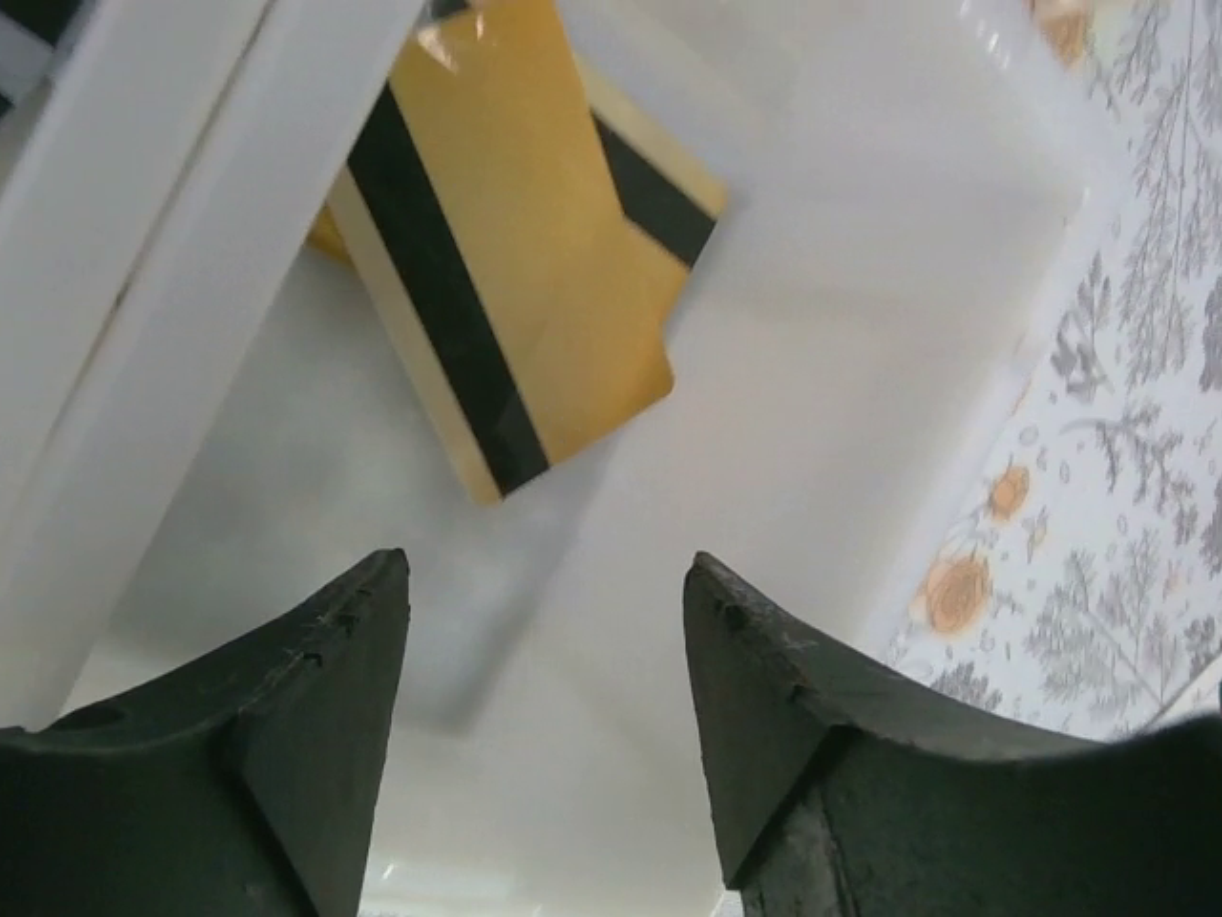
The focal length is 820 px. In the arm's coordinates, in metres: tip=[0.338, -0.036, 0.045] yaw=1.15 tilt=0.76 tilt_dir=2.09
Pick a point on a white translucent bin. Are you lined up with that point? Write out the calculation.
White translucent bin: pixel (556, 830)
Spot straight below the gripper: (467, 516)
Gap right in the picture ≈ 0.025 m
Gap up in the picture ≈ -0.094 m
Picture right, in the arm's axes = (cos(yaw), sin(yaw)) = (cos(1.15), sin(1.15)) = (0.408, 0.913)
Picture up, in the arm's axes = (-sin(yaw), cos(yaw)) = (-0.913, 0.408)
Move = gap right × picture right + gap up × picture up = 0.025 × (0.408, 0.913) + (-0.094) × (-0.913, 0.408) = (0.096, -0.016) m
Target = tip + move = (0.338, -0.036) + (0.096, -0.016) = (0.434, -0.052) m
Distance to move = √(0.096² + (-0.016)²) = 0.097 m
Lined up (within 0.02 m)? 0.097 ≥ 0.02, so no
